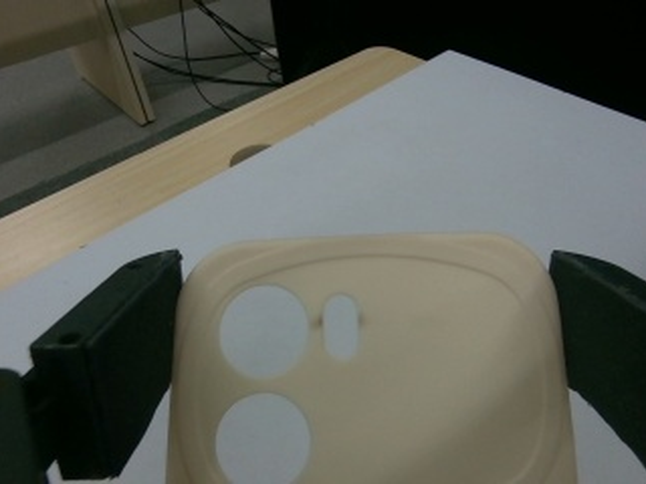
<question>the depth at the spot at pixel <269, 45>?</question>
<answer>Approx. 75.2 inches.</answer>
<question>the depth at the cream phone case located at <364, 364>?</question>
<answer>Approx. 3.3 inches.</answer>
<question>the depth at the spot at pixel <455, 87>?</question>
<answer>Approx. 15.8 inches.</answer>
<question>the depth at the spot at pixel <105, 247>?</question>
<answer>Approx. 11.0 inches.</answer>
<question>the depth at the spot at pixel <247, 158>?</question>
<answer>Approx. 14.7 inches.</answer>
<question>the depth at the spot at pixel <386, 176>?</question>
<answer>Approx. 12.7 inches.</answer>
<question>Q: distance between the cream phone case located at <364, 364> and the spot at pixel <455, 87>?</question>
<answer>Approx. 14.9 inches.</answer>
